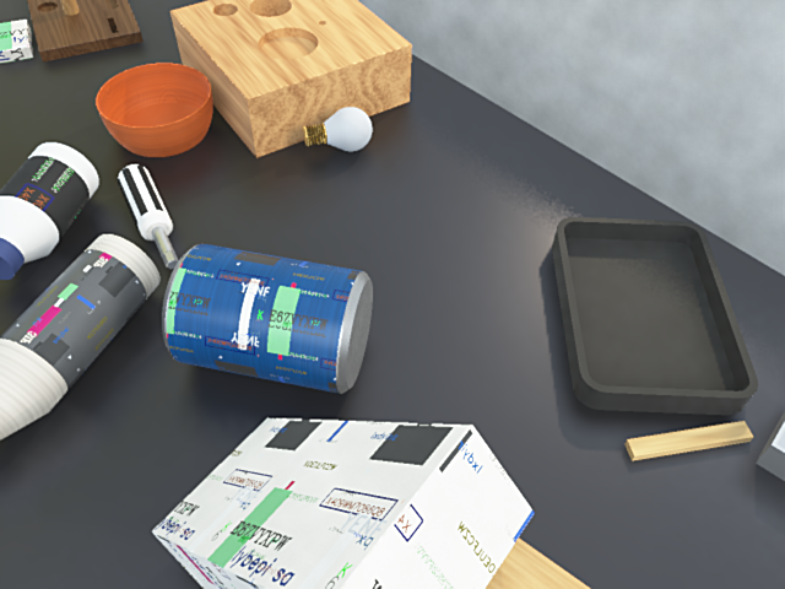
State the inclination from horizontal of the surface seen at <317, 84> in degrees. 89
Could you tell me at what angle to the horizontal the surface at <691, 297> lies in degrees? 0
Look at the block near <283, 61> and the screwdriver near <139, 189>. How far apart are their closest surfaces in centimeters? 8.4
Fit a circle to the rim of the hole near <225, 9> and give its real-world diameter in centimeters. 2.3
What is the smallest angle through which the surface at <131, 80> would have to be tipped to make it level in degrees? 85
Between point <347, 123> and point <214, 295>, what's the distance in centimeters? 22.7
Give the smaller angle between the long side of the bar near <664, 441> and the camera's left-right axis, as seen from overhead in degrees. 10
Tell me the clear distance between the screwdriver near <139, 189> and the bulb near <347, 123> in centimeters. 12.2
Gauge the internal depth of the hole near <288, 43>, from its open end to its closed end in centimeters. 0.9
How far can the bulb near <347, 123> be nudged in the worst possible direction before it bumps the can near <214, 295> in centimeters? 15.7
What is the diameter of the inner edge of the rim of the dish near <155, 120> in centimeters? 9.0
